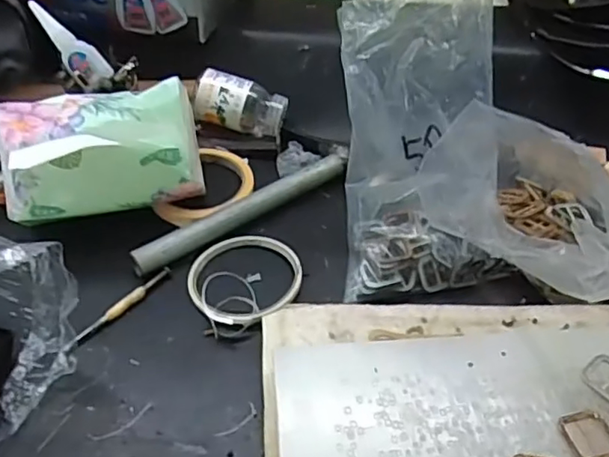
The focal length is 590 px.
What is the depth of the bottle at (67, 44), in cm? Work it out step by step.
Endpoints: (28, 1), (105, 79)
Actual size ≈ 9.5 cm
Apparent size = sqrt((105 - 28)^2 + (79 - 1)^2) = 110 px
Depth = focal length * actual size / apparent size = 590 * 9.5 / 110 = 51.0 cm
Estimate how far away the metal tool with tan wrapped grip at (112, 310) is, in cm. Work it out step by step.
Endpoints: (62, 352), (170, 269)
Actual size ≈ 9.8 cm
Apparent size = sqrt((170 - 62)^2 + (352 - 269)^2) = 136 px
Depth = focal length * actual size / apparent size = 590 * 9.8 / 136 = 42.5 cm
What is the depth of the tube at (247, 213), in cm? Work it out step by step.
Endpoints: (135, 265), (346, 162)
Actual size ≈ 19.7 cm
Apparent size = sqrt((346 - 135)^2 + (265 - 162)^2) = 235 px
Depth = focal length * actual size / apparent size = 590 * 19.7 / 235 = 49.5 cm
